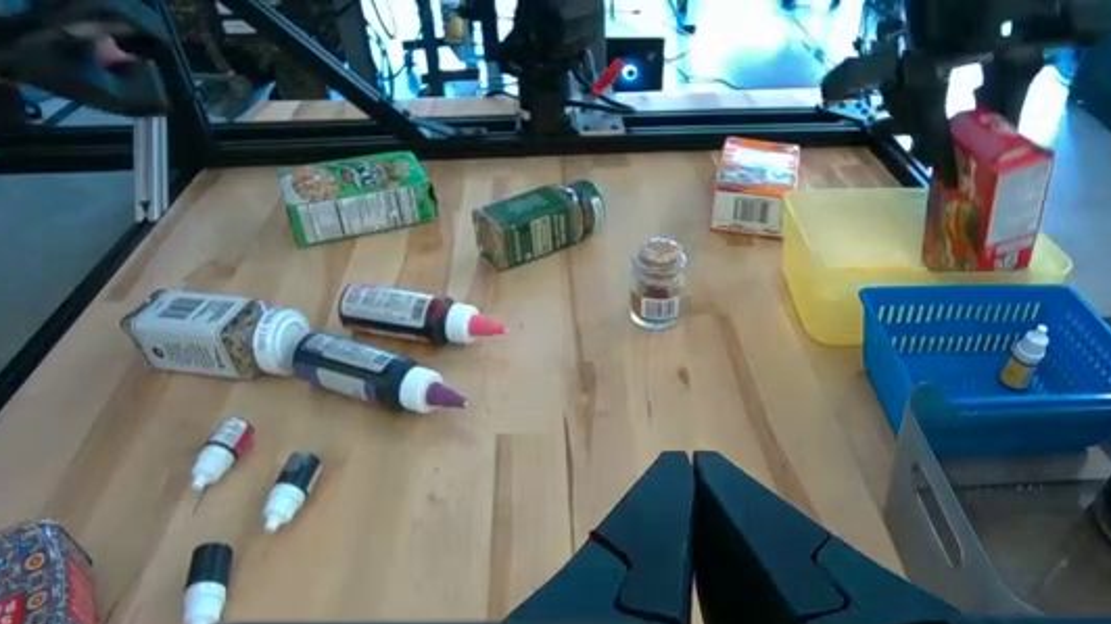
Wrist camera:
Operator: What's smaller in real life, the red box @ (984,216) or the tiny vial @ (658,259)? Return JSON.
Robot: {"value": "tiny vial"}
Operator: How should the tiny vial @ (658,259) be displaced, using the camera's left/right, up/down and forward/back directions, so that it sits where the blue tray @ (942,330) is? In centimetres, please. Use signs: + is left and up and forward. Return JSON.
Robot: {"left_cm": -19.8, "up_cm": -5.1, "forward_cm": -1.0}
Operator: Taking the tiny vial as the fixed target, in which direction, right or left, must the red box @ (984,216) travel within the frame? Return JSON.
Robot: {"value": "left"}
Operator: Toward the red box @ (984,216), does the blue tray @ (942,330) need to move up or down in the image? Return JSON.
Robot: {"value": "up"}
